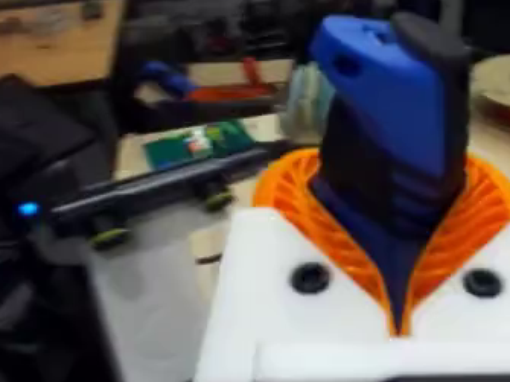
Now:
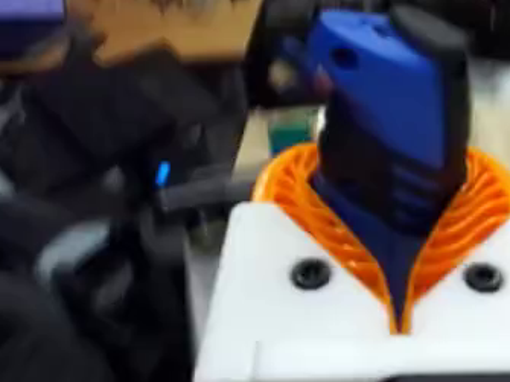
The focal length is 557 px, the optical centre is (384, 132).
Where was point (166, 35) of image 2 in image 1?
[13, 65]
